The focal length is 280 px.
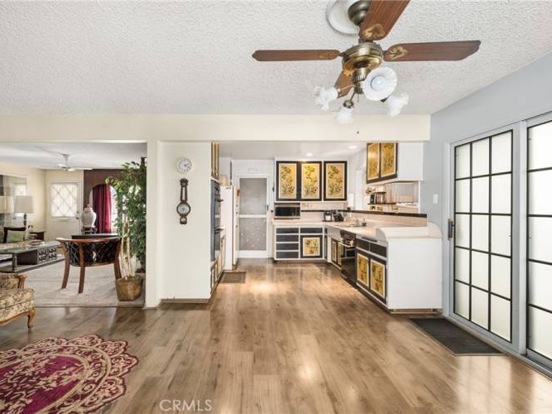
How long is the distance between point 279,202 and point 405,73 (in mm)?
4479

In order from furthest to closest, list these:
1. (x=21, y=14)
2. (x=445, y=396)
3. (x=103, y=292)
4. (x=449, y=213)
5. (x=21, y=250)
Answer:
1. (x=21, y=250)
2. (x=103, y=292)
3. (x=449, y=213)
4. (x=445, y=396)
5. (x=21, y=14)

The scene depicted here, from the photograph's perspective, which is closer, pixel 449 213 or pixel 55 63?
pixel 55 63

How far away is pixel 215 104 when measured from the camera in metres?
3.22

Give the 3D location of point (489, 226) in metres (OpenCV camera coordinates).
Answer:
(2.13, 0.19, 2.90)

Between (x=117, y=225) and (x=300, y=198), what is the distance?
399 cm

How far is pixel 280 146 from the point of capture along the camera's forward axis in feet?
17.3

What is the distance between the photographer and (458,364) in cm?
239

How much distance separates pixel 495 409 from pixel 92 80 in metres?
4.04

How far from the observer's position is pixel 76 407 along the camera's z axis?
5.83ft

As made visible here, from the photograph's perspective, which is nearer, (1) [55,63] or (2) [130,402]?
(2) [130,402]

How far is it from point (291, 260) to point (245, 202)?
1.79 meters

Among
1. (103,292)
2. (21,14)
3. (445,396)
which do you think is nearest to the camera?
(21,14)

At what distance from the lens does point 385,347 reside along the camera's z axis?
2.64 metres

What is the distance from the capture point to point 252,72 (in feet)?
8.03

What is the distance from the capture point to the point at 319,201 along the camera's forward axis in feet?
22.1

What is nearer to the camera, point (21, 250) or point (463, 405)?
point (463, 405)

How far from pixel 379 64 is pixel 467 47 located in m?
0.41

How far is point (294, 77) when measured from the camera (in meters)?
2.56

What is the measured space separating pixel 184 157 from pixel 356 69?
2733 mm

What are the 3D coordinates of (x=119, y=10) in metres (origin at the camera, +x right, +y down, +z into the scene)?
(-0.93, -1.16, 1.64)

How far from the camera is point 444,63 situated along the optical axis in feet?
7.72

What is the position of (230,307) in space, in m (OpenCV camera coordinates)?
(-0.59, 1.29, 3.61)
